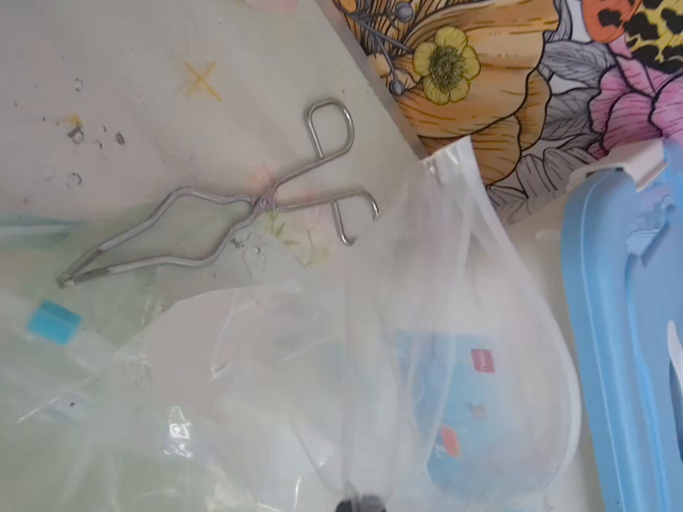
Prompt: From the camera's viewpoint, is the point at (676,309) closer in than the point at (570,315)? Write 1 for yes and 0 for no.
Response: 0

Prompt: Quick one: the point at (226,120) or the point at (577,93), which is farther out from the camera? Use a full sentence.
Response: Of the pair the point at (577,93) and the point at (226,120), the one farther out is the point at (577,93).

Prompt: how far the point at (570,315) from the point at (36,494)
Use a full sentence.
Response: The direct distance between the point at (570,315) and the point at (36,494) works out to 0.269 m.

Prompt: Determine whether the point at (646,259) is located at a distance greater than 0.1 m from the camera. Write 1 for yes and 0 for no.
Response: 1

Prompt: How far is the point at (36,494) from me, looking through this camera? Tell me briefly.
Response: The point at (36,494) is at a depth of 0.199 m.

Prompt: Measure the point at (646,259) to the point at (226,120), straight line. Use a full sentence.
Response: The vector from the point at (646,259) to the point at (226,120) has a length of 0.277 m.

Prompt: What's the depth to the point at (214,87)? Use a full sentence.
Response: The z-distance from the camera to the point at (214,87) is 0.287 m.

